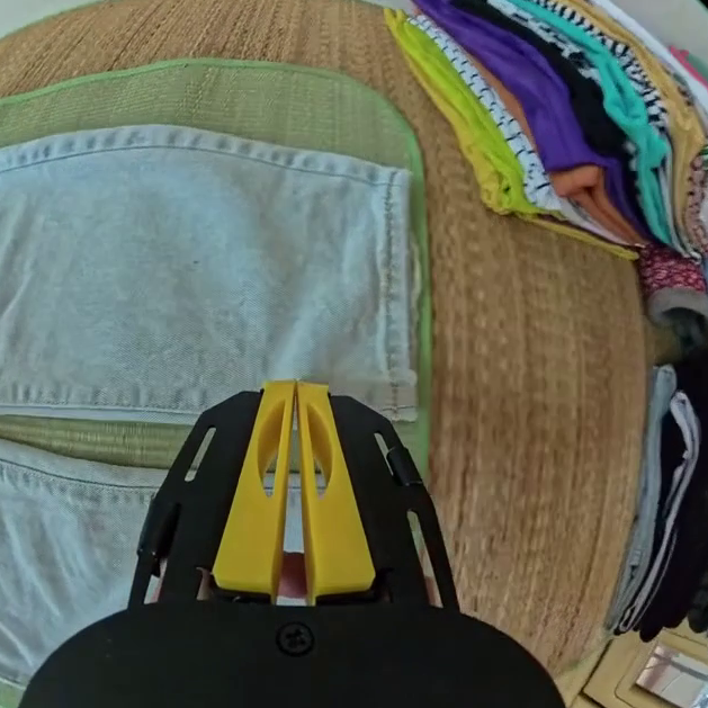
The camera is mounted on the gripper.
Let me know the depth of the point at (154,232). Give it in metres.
~0.192 m
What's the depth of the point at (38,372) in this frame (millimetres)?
~147 mm
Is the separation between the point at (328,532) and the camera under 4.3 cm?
no
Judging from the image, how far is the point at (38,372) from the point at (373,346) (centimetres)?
~24.5 cm
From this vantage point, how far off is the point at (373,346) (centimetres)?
~22.6 cm
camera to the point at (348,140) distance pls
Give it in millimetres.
~261 mm
